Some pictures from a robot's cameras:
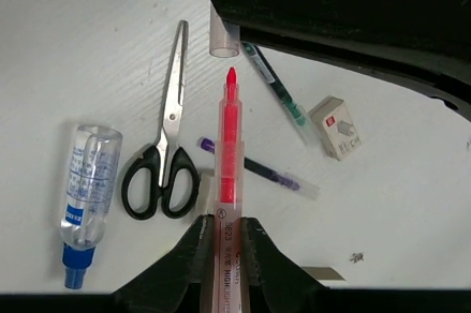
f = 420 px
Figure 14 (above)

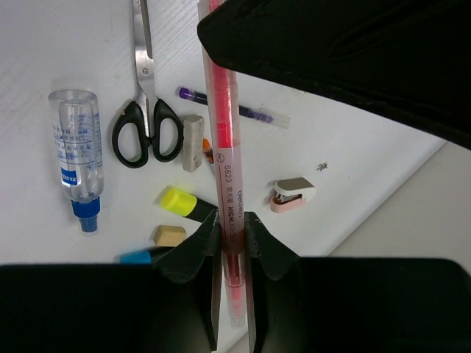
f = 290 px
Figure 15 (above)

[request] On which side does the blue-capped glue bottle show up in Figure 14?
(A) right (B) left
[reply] B
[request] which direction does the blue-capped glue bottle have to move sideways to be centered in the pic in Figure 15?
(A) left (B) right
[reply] B
